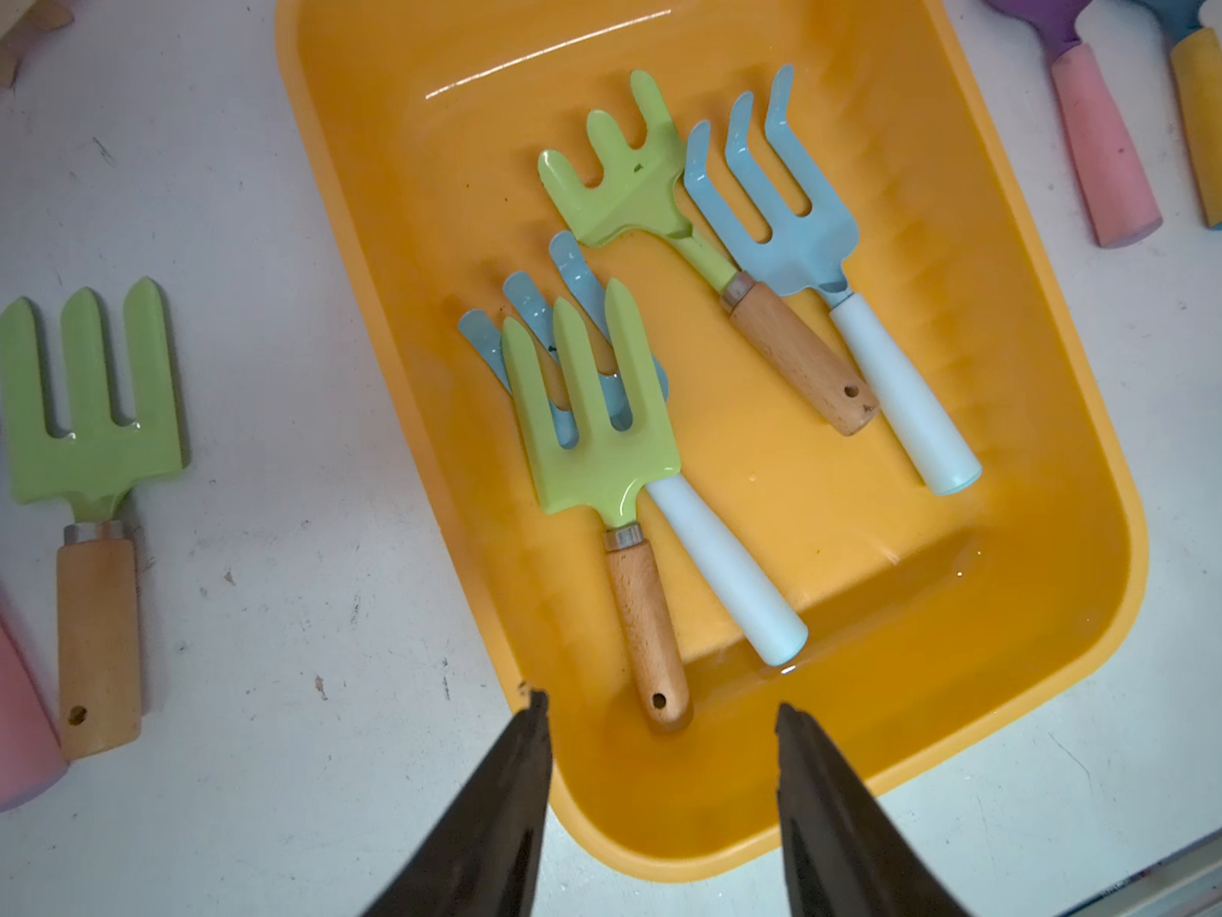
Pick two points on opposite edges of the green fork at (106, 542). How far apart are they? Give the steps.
Physical span ≈ 18.6 cm
Edge pixels: (74, 294), (133, 740)
Span in the image = √((133 - 74)² + (740 - 294)²) = 450 px
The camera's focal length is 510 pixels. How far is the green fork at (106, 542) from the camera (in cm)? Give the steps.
Depth = focal length · physical span / span in the image = 510 · 18.6 / 450 = 21.1 cm
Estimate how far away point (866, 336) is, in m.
0.251
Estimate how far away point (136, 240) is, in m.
0.241
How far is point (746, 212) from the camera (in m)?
0.265
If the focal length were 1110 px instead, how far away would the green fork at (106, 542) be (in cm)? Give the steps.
Depth = focal length · physical span / span in the image = 1110 · 18.6 / 450 = 45.9 cm
